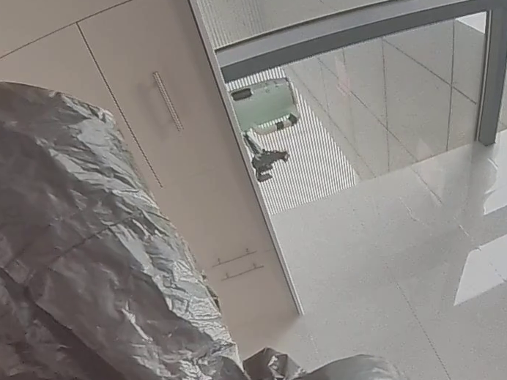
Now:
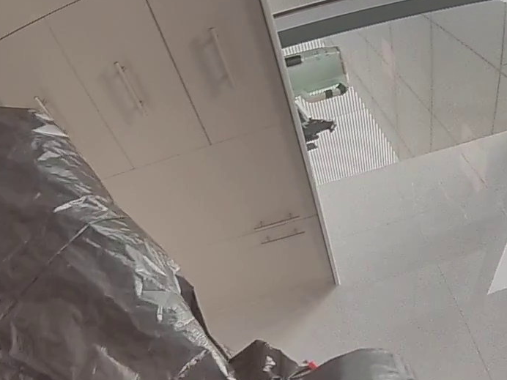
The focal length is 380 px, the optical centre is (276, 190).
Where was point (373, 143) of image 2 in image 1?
[331, 167]
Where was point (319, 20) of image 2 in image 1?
[270, 50]
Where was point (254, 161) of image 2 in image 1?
[207, 199]
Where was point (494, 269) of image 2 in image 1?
[457, 283]
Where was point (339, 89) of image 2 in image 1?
[290, 120]
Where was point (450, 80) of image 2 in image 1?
[402, 100]
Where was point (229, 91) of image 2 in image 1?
[177, 132]
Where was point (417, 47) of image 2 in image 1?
[368, 70]
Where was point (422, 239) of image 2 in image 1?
[383, 260]
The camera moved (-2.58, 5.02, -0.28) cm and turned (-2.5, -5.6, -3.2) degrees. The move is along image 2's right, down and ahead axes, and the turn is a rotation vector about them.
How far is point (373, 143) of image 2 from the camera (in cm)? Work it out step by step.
Match in image 1: (331, 167)
Lens distortion: small
Corrected for the turn = (331, 167) rotated by (2.5, 5.6, 3.2) degrees = (372, 154)
Parallax in y = 154 - 143 = 11 px
Pixels from centre = 154 - 190 = -36 px
Depth = (focal length · move down - pixels from centre · move ahead) / parallax = (380 · 5.02 - (-36) · (-0.28)) / 11 = (1907.6 - 10.08) / 11 = 1897.52 / 11 = 172.5 cm
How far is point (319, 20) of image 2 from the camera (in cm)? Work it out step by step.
Match in image 1: (270, 50)
Lens distortion: too large to triangulate
Estimated depth ≈ 120.3 cm
